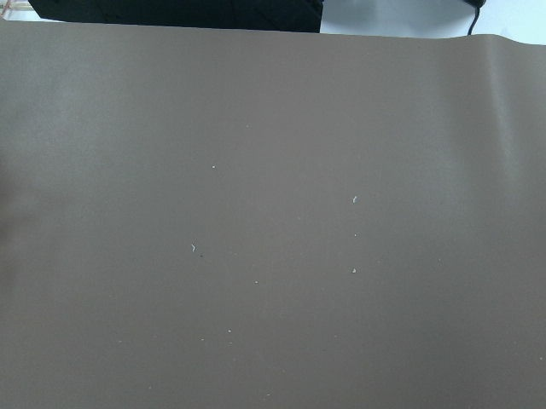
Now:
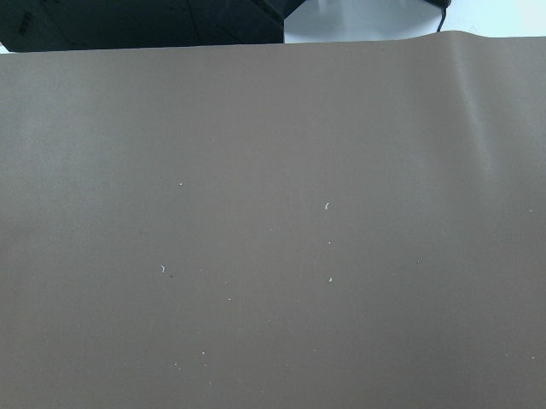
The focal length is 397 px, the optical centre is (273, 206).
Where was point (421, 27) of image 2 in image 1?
[453, 26]
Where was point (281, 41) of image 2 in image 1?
[317, 30]
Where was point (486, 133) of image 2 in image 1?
[514, 139]
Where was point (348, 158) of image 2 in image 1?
[378, 153]
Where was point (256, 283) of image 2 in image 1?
[282, 268]
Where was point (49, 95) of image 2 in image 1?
[85, 68]
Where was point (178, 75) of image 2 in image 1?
[214, 57]
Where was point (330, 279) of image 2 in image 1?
[354, 270]
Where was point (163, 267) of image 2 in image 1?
[193, 247]
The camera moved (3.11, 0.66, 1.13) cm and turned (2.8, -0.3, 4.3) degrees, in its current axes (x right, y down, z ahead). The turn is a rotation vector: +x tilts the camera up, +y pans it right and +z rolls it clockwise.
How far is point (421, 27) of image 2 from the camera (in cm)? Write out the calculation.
In image 1: (453, 26)
Lens distortion: small
Without the rotation = (453, 26) rotated by (-2.8, 0.3, -4.3) degrees = (439, 36)
Parallax in x = 439 - 421 = 18 px
Pixels from centre = 439 - 273 = 166 px
Depth = (focal length * move right - pixels from centre * move ahead) / parallax = (397 * 3.11 - 166 * 1.13) / 18 = (1234.67 - 187.58) / 18 = 1047.09 / 18 = 58.2 cm
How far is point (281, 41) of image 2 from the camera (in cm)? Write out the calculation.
In image 1: (317, 30)
Lens distortion: small
Without the rotation = (317, 30) rotated by (-2.8, 0.3, -4.3) degrees = (306, 50)
Parallax in x = 306 - 281 = 25 px
Pixels from centre = 306 - 273 = 33 px
Depth = (focal length * move right - pixels from centre * move ahead) / parallax = (397 * 3.11 - 33 * 1.13) / 25 = (1234.67 - 37.29) / 25 = 1197.38 / 25 = 47.9 cm
